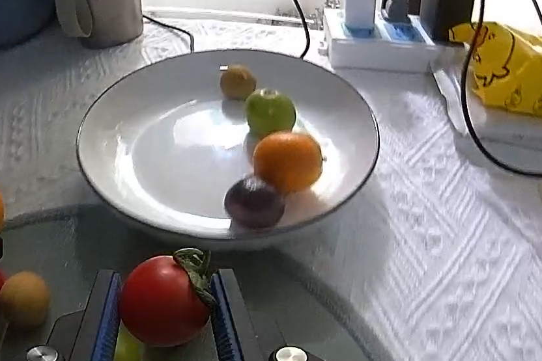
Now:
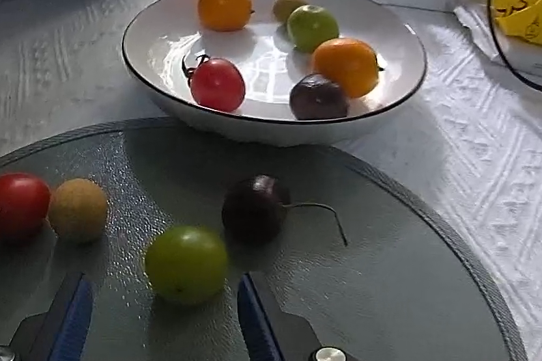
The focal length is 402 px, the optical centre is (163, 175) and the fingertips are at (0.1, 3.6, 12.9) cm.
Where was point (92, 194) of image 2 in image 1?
[36, 287]
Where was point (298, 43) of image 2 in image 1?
[251, 129]
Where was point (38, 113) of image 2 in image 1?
[7, 189]
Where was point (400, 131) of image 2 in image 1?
[344, 225]
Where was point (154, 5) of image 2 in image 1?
[120, 83]
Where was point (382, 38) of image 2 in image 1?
[339, 122]
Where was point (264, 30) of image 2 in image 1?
[224, 110]
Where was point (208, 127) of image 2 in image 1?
[143, 229]
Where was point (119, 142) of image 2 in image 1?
[71, 229]
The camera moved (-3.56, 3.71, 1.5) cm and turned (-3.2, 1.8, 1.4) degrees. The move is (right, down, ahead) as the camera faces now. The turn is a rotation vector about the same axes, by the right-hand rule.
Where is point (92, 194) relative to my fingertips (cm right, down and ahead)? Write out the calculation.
Same point in image 1: (36, 287)
Lens distortion: too large to triangulate
Depth ≈ 16.1 cm
Right of the camera = (x - centre x) × depth / focal length = (92 - 163) × 16.1 / 402 = -2.8 cm
Down from the camera = (y - centre y) × depth / focal length = (194 - 175) × 16.1 / 402 = 0.8 cm
From the fingertips = (right, down, depth) - fingertips = (-2.8, 0.8, 16.1) - (0.1, 3.6, 12.9) = (-2.9, -2.8, 3.2) cm
If I closed now, would that point be between the fingertips? no
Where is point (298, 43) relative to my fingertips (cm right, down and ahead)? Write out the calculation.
Same point in image 1: (251, 129)
Lens distortion: too large to triangulate
Depth ≈ 22.7 cm
Right of the camera ≈ 8.2 cm
Down from the camera ≈ -8.1 cm
From the fingertips = (right, down, depth) - fingertips = (8.2, -8.1, 22.7) - (0.1, 3.6, 12.9) = (8.1, -11.7, 9.8) cm
If I closed now, would that point be between the fingertips? no
